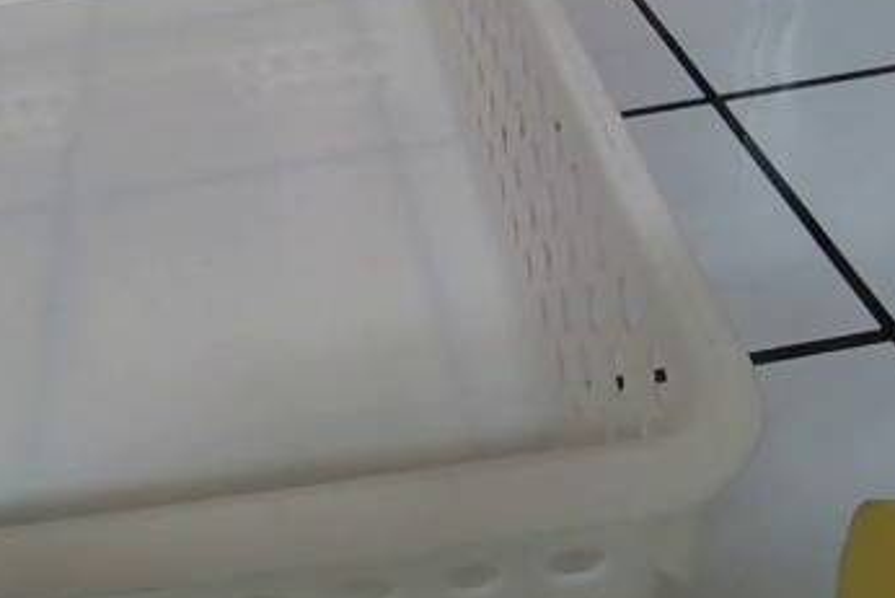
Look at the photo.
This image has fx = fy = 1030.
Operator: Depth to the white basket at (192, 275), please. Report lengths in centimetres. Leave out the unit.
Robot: 27.6
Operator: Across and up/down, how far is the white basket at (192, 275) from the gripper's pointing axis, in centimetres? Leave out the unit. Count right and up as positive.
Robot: -3.6, -7.3
